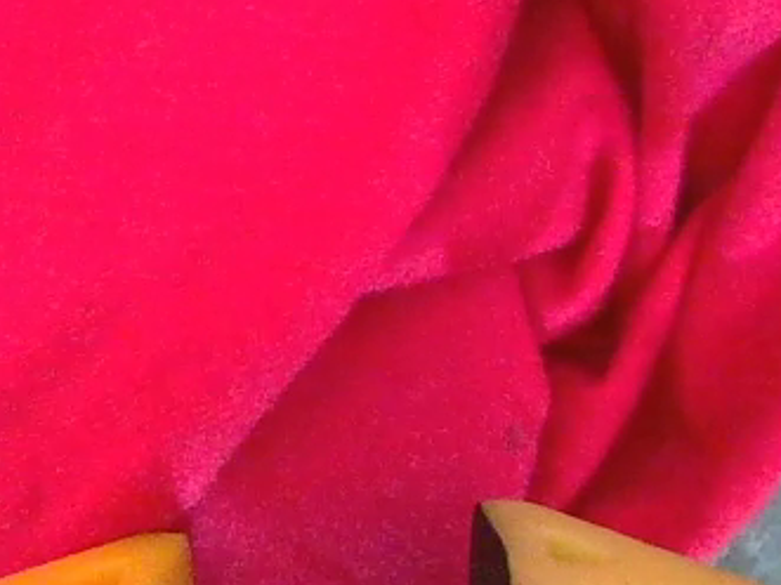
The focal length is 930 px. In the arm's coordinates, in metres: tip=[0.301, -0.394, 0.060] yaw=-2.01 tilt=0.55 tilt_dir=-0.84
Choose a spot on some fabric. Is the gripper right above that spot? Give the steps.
Fabric: at (274, 100)
Where the gripper would land: (302, 513)
Error right in the image ≈ -0.002 m
Error up in the image ≈ 0.049 m
Image right, in the arm's axes = (cos(yaw), sin(yaw)) = (cos(-2.01), sin(-2.01)) = (-0.425, -0.905)
Image up, in the arm's axes = (-sin(yaw), cos(yaw)) = (0.905, -0.425)
Move = error right · image right + error up · image up = -0.002 · (-0.425, -0.905) + 0.049 · (0.905, -0.425) = (0.045, -0.019) m
Target = tip + move = (0.301, -0.394) + (0.045, -0.019) = (0.346, -0.413) m
Length of the move = √(0.045² + (-0.019)²) = 0.049 m
Lined up (within 0.02 m)? 0.049 ≥ 0.02, so no
